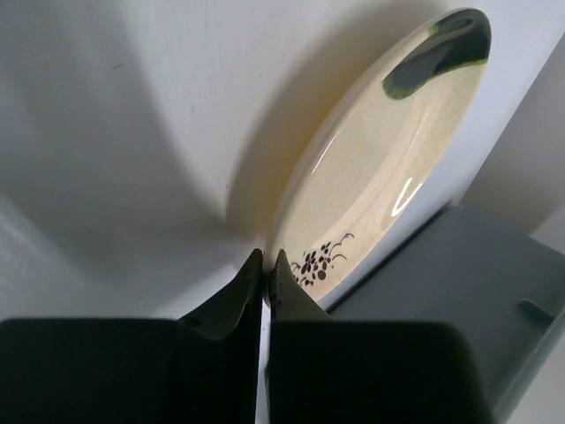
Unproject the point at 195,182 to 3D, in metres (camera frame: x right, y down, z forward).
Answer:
(-0.027, -0.010, 0.106)

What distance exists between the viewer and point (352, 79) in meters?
0.131

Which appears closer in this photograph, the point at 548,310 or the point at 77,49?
the point at 77,49

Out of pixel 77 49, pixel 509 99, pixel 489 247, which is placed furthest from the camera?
pixel 489 247

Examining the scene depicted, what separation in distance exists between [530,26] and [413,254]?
213 millimetres

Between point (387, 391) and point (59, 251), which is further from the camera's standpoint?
point (59, 251)

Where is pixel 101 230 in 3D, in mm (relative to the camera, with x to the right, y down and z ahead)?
(-48, 4, 91)

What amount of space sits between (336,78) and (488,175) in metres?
0.393

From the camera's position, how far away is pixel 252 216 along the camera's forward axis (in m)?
0.141

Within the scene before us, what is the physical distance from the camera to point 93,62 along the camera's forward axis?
0.067 metres

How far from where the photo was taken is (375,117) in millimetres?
153

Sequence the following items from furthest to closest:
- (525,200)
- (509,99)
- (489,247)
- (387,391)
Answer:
(525,200)
(489,247)
(509,99)
(387,391)

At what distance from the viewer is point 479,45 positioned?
0.161 meters

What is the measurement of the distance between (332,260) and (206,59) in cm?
14.0

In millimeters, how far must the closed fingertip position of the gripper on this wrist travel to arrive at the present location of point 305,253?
33

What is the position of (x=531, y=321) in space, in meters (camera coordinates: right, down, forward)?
(0.209, 0.089, 0.288)

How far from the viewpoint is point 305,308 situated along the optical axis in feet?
0.277

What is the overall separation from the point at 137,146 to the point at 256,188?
0.054m

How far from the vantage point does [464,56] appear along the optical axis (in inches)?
6.40

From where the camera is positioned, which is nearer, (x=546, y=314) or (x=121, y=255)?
(x=121, y=255)

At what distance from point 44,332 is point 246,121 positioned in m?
0.084

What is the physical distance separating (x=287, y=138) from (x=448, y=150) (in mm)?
206

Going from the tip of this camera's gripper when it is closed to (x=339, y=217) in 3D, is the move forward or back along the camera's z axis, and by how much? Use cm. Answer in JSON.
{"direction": "forward", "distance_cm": 3.9}

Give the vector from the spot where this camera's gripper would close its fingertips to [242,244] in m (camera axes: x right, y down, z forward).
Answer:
(-0.011, -0.004, -0.001)

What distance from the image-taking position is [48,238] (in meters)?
0.082

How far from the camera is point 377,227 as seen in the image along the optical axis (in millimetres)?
216

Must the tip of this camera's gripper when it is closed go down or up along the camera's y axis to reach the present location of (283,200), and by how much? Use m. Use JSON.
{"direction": "up", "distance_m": 0.022}
